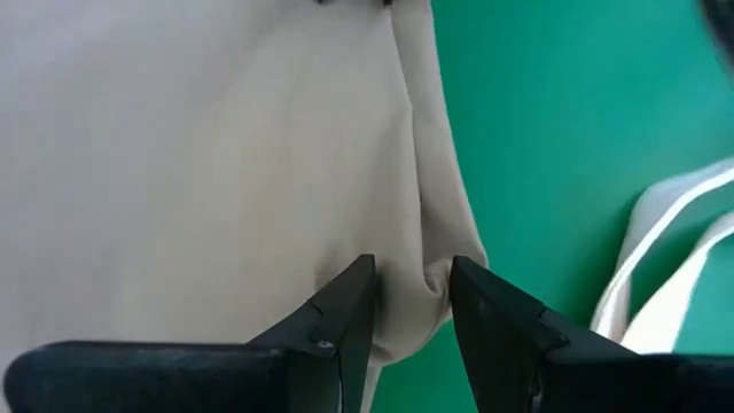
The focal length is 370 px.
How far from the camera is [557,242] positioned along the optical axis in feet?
0.511

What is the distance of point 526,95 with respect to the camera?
0.595 ft

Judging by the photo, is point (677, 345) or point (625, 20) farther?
point (625, 20)

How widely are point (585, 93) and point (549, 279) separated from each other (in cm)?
9.7

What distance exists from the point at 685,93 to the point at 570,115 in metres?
0.061

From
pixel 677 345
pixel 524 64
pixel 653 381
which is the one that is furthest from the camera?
pixel 524 64

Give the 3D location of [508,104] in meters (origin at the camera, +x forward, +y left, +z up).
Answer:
(0.180, -0.067, 0.051)

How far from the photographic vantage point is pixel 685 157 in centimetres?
16.9

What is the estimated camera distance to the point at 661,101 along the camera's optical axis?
18.0cm

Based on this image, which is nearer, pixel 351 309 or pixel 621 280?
pixel 351 309

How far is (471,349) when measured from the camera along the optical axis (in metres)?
0.089

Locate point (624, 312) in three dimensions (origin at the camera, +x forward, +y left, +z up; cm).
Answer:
(14.4, -10.0, -4.0)

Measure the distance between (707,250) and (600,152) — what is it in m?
0.057

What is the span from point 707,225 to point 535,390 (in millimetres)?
150

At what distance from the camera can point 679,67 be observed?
0.187 metres

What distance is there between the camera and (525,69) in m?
0.187

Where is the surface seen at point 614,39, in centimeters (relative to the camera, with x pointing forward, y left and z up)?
(19.3, -12.8, 9.0)

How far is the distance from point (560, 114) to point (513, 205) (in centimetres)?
5.5

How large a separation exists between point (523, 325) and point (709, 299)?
0.132 meters

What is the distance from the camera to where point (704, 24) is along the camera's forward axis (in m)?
0.196

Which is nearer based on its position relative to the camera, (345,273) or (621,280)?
(345,273)

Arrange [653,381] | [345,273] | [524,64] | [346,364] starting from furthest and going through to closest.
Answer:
[524,64]
[345,273]
[346,364]
[653,381]

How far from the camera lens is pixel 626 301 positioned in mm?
145
